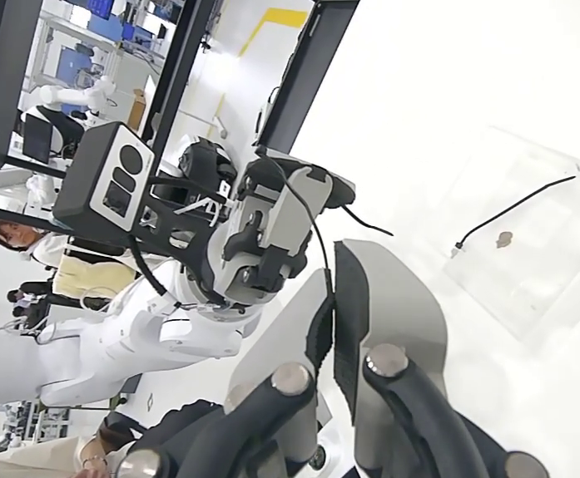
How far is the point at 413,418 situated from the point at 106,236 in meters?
0.226

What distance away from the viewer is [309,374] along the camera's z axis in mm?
86

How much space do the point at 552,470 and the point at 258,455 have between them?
0.748 feet

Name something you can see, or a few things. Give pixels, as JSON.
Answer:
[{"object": "clear rectangular sheet", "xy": [575, 258]}]

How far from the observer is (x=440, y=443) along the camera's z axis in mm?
64

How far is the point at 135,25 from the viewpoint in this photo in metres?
4.167

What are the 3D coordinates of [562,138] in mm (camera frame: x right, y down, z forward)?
(189, -69, 254)

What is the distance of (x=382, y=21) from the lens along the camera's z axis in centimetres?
49.9

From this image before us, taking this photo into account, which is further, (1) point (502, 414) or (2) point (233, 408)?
(1) point (502, 414)

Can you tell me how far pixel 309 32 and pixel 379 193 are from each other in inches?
36.76

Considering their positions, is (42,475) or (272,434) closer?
(272,434)

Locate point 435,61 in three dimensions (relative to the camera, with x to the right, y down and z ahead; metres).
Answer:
(0.148, -0.180, 0.394)

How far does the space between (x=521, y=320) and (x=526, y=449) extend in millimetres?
80

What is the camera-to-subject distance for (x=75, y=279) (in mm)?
2010

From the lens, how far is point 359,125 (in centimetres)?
48.3

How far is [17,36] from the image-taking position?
942 millimetres

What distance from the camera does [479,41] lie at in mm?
347

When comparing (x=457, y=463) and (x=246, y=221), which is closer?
(x=457, y=463)
